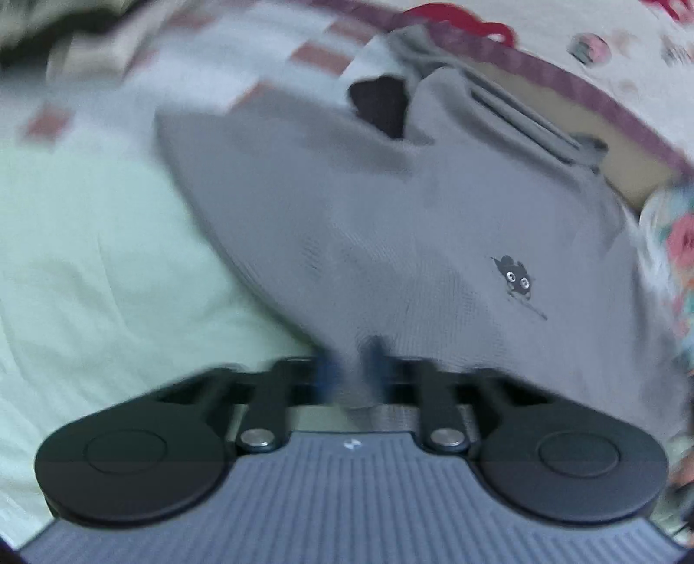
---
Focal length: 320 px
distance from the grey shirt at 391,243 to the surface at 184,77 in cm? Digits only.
26.8
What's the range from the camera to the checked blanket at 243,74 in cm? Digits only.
28.3
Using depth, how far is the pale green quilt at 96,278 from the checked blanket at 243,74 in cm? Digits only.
25.4
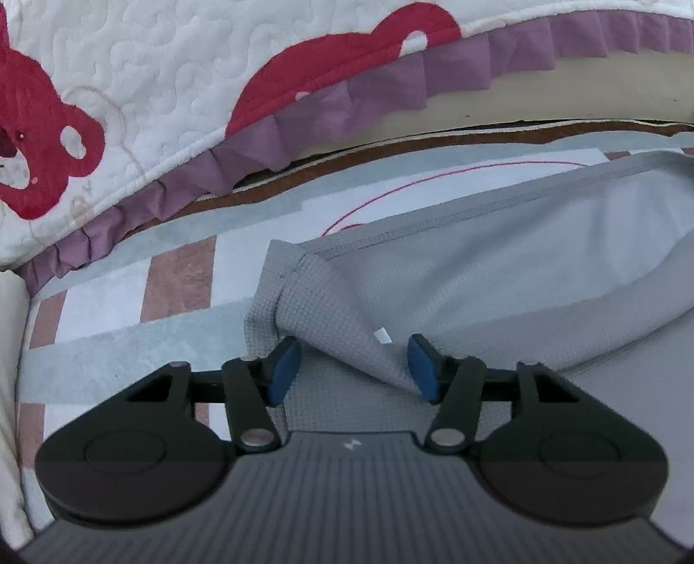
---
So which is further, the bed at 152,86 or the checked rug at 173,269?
checked rug
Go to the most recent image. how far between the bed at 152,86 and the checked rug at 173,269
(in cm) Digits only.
15.0
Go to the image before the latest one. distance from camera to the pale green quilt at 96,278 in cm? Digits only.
14.4
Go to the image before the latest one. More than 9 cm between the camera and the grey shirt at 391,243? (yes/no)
yes
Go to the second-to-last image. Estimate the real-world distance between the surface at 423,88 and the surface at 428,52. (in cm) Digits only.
13.8
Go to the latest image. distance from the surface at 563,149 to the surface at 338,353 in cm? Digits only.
28.6
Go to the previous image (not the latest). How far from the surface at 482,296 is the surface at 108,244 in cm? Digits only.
26.0
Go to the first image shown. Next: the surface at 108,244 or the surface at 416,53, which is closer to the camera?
surface at 108,244
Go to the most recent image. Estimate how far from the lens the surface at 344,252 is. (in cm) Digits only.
19.6
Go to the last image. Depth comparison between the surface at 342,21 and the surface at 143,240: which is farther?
surface at 143,240
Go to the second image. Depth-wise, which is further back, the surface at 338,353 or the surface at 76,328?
surface at 76,328
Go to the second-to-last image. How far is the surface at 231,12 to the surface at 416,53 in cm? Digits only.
29.7
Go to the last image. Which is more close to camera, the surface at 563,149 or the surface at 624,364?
surface at 624,364
